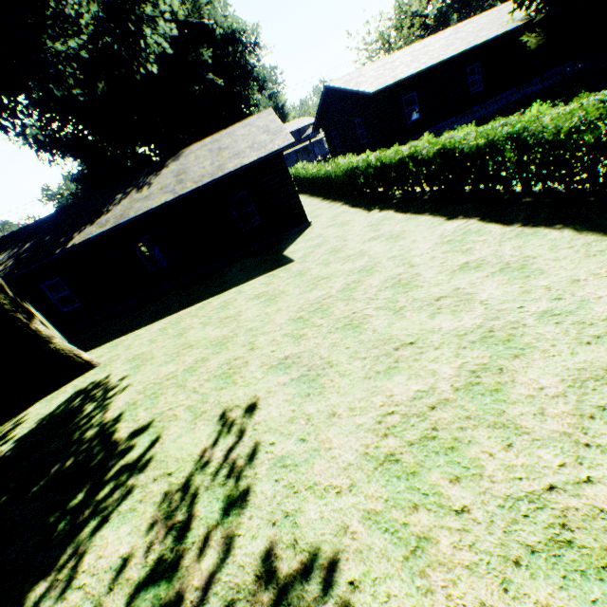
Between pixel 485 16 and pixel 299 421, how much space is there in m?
33.4

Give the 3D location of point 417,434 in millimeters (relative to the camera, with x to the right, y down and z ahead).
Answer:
(1258, 1446, 3340)

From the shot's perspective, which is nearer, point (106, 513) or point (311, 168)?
point (106, 513)

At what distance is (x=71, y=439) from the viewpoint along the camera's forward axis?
20.6 ft

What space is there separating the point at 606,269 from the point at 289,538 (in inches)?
214

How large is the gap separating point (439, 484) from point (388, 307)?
11.0 ft

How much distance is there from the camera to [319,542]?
2.82 metres

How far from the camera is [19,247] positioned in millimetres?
15531

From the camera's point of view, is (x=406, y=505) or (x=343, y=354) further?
(x=343, y=354)

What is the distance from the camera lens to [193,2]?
2105 centimetres

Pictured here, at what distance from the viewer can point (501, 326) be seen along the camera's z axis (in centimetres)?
421

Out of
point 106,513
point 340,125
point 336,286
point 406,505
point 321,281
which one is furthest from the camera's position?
point 340,125

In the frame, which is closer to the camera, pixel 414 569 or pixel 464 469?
pixel 414 569

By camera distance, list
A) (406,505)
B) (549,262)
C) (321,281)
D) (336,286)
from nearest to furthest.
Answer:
1. (406,505)
2. (549,262)
3. (336,286)
4. (321,281)

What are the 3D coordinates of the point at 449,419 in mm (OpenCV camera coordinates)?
(1605, 1281, 3346)

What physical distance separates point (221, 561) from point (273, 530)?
22.9 inches

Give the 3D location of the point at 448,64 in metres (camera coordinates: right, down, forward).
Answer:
(9.48, -15.69, 19.89)

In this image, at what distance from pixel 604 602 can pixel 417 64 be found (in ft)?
81.8

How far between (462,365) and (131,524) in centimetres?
467

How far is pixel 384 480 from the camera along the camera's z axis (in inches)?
121

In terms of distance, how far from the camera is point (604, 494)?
2.32m

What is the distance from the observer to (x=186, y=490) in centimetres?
395

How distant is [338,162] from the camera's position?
17.8m
